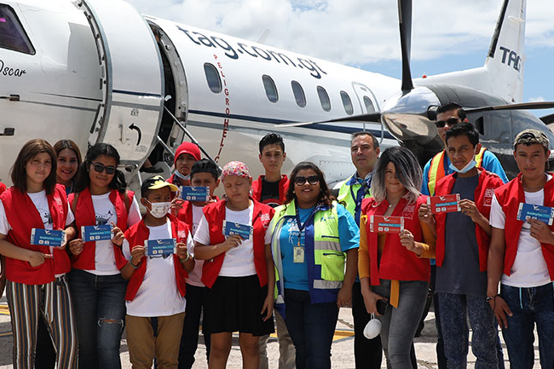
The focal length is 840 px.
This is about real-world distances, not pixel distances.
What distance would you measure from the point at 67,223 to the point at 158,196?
607mm

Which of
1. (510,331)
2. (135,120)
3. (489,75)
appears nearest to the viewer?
(510,331)

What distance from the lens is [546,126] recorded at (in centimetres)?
1300

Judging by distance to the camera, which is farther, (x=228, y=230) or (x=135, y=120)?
(x=135, y=120)

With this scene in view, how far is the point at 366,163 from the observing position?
626 centimetres

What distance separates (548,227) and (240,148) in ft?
21.8

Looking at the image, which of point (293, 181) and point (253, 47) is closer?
point (293, 181)

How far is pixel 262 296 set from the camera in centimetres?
572

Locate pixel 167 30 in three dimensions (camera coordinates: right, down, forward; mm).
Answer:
(-1386, -1966, 10669)

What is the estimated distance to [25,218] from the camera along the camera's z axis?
5.33 meters

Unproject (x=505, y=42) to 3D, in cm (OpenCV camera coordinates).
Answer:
(561, -349, 2023)

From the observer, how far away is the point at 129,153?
32.2 ft

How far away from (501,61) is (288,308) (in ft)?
51.0

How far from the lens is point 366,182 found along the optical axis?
6342 mm

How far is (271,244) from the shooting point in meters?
5.77

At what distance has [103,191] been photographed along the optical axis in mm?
5616

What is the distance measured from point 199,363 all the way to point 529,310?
12.0 ft

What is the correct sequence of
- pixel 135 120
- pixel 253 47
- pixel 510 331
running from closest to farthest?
pixel 510 331 → pixel 135 120 → pixel 253 47

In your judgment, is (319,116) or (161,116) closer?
(161,116)

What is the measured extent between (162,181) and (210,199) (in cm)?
43

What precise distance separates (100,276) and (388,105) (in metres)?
5.73

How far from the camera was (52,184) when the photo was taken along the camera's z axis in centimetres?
549

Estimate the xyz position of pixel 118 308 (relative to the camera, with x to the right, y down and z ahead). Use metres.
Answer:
(-1.03, 0.81, 5.49)
